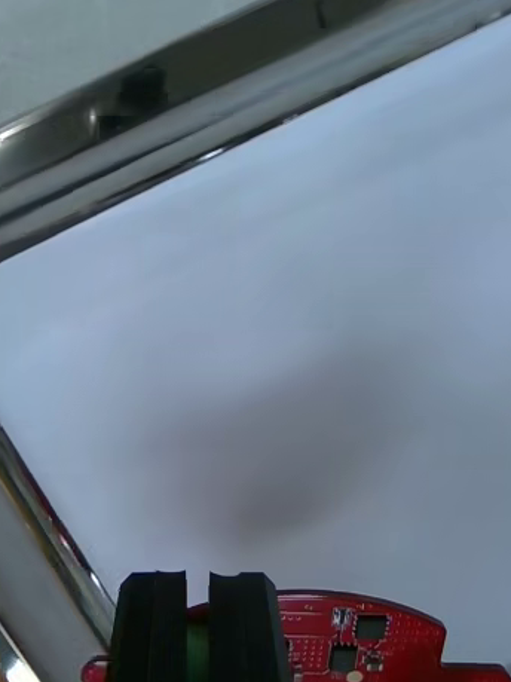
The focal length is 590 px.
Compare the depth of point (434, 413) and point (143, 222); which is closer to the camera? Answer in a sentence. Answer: It looks like point (143, 222) is nearer.
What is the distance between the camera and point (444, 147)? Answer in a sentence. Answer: I'd say 6.4 inches.
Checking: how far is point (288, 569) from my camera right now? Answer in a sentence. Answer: I'd say 7.5 inches.
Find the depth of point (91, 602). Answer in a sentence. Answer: The depth is 7.0 inches.
